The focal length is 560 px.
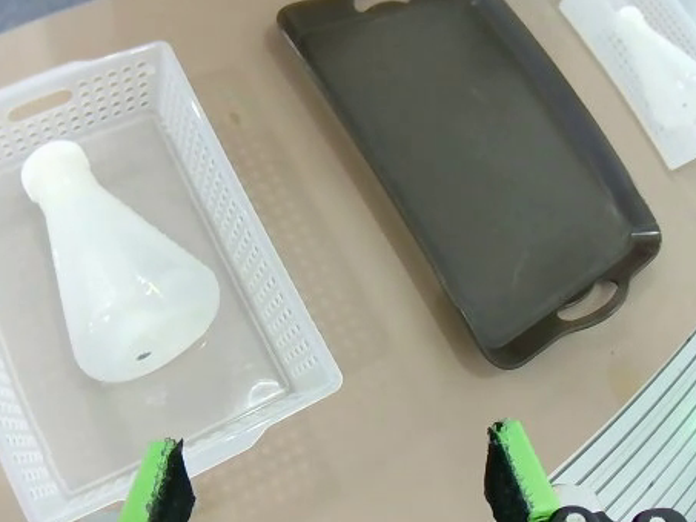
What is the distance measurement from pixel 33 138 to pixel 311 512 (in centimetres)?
35.6

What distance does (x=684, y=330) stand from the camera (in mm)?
554

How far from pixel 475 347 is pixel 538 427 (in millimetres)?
94

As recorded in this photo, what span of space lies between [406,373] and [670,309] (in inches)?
13.42

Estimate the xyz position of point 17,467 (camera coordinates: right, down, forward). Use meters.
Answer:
(-0.192, 0.120, 0.270)

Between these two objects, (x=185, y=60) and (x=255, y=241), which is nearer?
(x=255, y=241)

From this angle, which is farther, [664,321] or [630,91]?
[630,91]

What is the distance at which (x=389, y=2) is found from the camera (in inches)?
22.28

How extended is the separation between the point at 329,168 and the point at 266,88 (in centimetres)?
9.5

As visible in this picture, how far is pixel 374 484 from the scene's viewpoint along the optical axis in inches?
15.72

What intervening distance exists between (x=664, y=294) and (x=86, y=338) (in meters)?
0.571

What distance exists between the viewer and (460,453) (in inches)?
16.84

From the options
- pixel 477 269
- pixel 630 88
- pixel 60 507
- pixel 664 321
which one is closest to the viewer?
pixel 60 507

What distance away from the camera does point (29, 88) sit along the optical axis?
0.339 meters

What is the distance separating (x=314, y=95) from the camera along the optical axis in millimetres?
496

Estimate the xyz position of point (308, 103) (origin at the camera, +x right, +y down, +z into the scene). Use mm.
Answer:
(-35, -143, 491)

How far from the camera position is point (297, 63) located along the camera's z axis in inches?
19.79

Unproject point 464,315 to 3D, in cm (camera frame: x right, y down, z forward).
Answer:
(9.4, 4.3, 43.7)

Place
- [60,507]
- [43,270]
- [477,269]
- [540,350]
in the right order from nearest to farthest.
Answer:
1. [60,507]
2. [43,270]
3. [540,350]
4. [477,269]

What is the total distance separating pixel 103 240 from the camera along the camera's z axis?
320 millimetres

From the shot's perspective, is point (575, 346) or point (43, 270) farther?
point (575, 346)

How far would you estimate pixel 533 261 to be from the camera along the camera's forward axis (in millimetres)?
507

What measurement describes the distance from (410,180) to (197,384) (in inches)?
10.04
